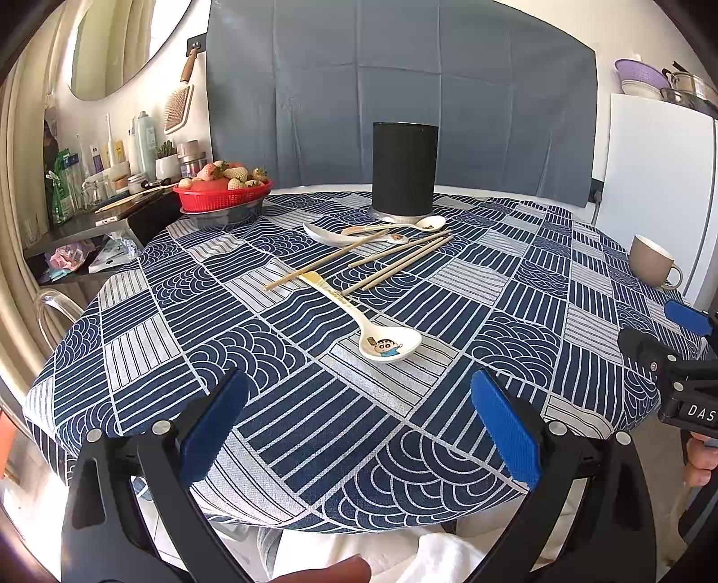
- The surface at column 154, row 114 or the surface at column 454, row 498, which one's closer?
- the surface at column 454, row 498
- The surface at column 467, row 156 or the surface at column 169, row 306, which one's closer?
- the surface at column 169, row 306
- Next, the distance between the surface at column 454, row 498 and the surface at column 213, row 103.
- 0.816 m
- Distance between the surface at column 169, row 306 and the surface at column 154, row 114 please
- 0.652 m
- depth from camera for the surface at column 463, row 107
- 0.545 m
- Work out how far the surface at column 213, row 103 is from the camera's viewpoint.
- 0.506 m
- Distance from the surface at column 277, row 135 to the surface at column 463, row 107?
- 0.470 m
